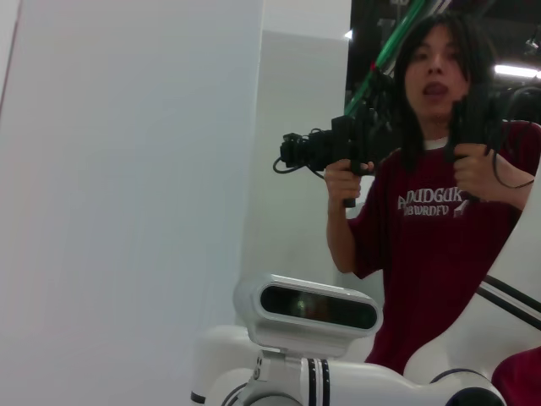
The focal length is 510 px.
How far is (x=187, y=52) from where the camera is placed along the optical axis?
2.830 feet

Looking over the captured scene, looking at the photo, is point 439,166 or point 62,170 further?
point 439,166

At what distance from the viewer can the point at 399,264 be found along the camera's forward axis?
3.691 feet

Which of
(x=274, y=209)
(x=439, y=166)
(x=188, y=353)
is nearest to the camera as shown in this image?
(x=188, y=353)

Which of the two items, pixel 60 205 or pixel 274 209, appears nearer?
pixel 60 205

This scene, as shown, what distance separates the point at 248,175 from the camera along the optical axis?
2.777ft

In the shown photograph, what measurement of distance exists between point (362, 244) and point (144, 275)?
56.9 cm

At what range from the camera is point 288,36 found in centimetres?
200.0

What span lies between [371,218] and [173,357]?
1.973 ft

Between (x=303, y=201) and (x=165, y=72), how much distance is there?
3.771ft

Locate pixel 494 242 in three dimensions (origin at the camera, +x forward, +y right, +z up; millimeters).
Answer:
(986, 434, -70)

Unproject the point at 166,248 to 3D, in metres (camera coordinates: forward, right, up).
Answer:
(0.810, -0.154, -0.067)

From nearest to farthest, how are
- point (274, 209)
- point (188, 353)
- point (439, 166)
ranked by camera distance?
point (188, 353) < point (439, 166) < point (274, 209)

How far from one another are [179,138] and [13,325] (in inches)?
14.75

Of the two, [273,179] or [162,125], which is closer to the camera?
[162,125]

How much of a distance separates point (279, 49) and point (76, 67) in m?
1.27

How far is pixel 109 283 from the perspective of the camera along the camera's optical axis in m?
0.79

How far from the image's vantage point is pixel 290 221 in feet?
6.31

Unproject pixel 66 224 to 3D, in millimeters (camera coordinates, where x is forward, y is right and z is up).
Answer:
(797, -305, -29)

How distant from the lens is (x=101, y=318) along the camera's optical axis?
2.568ft

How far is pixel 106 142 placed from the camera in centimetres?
82.3

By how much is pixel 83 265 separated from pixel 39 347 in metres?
0.13

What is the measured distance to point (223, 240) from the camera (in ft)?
2.70
